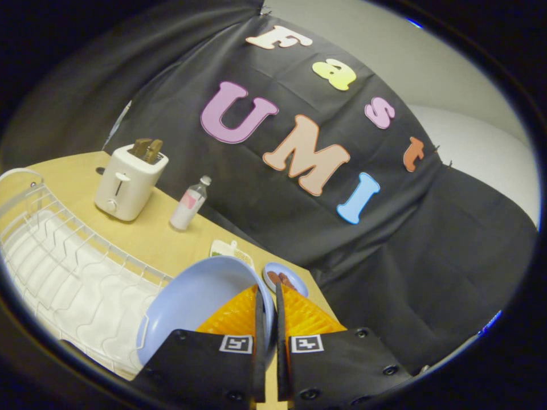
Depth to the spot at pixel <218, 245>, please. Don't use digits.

fifty-seven centimetres

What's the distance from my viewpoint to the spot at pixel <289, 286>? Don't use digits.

sixty-one centimetres

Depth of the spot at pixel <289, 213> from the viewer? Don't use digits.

ninety-one centimetres

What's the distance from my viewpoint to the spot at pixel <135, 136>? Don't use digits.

sixty-eight centimetres

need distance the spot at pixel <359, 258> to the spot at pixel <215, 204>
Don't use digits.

ninety-one centimetres

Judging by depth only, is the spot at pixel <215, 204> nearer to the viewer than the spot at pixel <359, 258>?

yes

